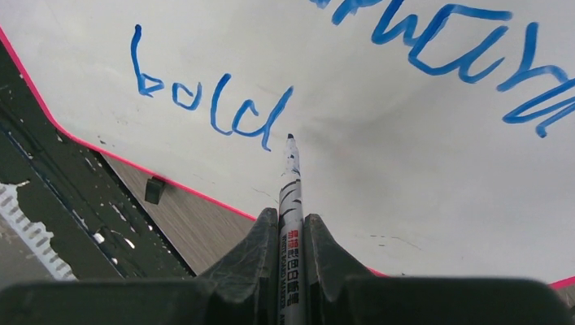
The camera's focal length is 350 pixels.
The camera sees the slim grey-barrelled marker at (290, 180) at a depth of 15.6 cm.
The vector from the slim grey-barrelled marker at (290, 180) to the spot at pixel (131, 123) has a length of 17.3 cm.
In this image, the spot at pixel (131, 123) is behind the spot at pixel (534, 13) by roughly 15.6 cm.
The additional distance from the camera to the spot at pixel (12, 232), beyond the spot at pixel (225, 97), is 17.1 cm.
The spot at pixel (525, 30) appears at a camera distance of 12.3 cm.
